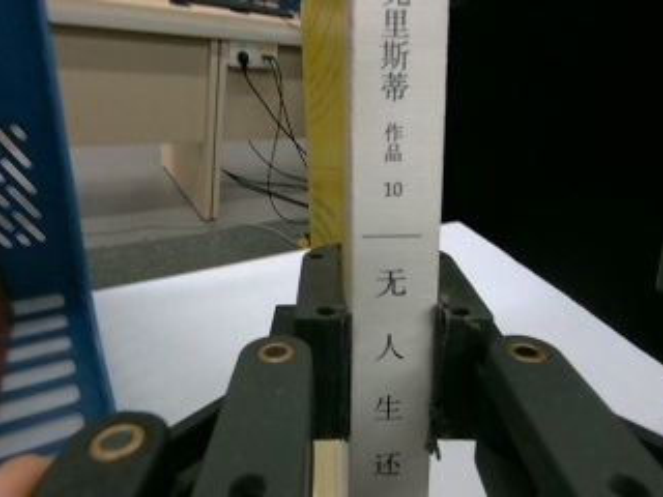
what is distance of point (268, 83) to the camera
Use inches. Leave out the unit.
62.8
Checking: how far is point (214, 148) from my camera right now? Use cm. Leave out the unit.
163.7
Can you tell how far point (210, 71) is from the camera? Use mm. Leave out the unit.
1470
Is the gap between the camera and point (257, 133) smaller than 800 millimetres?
nope
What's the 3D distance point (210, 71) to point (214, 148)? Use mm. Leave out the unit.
273
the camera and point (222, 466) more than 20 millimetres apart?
yep
